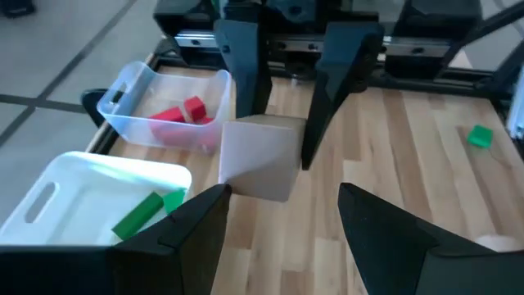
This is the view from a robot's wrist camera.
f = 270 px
I'm the arm. In my wrist camera, how far is the tan block seen at (260, 148) above or below where I'm pointing (cm)? Answer in JSON. Count down as positive.
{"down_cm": -2}
What's the left-right separation from the fingertips to the tan block seen at (260, 148) (cm)? Answer in JSON. Count left as positive.
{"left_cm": 1}
Along the line the hand is pointing, how far ahead of the fingertips does the red block seen at (193, 103) lie (cm)? Answer in JSON.
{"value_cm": 39}
How far across, left or right, is the red block seen at (193, 103) from the jaws (cm)? Answer in JSON. Positive means left.
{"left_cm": 14}
Tell me whether the jaws would still fall short of the tan block seen at (260, 148) once pushed 2cm along their axis. Answer in JSON.
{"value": false}
